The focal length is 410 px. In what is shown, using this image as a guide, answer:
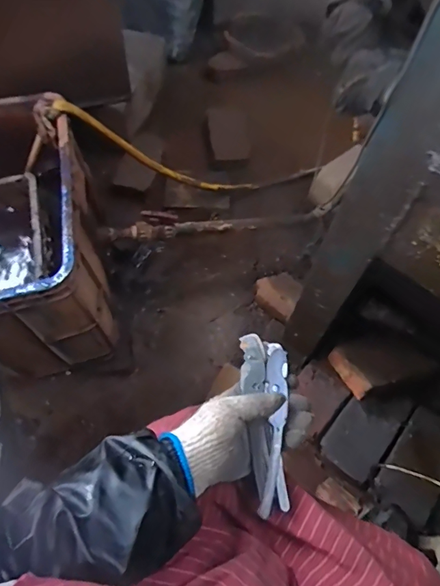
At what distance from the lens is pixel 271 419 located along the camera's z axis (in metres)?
0.45

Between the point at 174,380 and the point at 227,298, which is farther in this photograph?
the point at 227,298

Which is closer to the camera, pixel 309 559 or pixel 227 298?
pixel 309 559

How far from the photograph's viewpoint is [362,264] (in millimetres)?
621

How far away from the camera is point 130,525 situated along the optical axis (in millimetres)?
354

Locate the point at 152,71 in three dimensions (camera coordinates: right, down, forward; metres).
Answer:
(-0.209, -0.688, 1.281)

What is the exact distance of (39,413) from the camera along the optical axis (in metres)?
0.88

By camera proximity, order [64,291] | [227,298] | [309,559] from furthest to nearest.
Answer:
1. [227,298]
2. [64,291]
3. [309,559]

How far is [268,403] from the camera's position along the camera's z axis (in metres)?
0.43

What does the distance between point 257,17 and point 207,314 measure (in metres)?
1.25

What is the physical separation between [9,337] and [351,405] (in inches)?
27.76

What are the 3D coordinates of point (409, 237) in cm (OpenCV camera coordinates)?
(24.3, -7.1, 52.9)

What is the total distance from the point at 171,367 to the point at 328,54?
2.417 feet

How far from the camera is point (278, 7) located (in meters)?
1.59

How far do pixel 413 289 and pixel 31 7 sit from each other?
3.688 feet

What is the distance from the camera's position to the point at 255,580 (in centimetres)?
39.0

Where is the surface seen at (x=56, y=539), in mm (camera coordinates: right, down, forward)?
(-131, 197, 329)

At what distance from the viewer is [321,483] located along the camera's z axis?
2.789 feet

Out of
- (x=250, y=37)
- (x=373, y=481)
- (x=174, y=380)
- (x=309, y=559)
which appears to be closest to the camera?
(x=309, y=559)

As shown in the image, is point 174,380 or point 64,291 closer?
point 64,291

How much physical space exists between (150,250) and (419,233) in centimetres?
73.8

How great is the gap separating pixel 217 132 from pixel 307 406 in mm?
1082

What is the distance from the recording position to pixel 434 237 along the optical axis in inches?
19.90
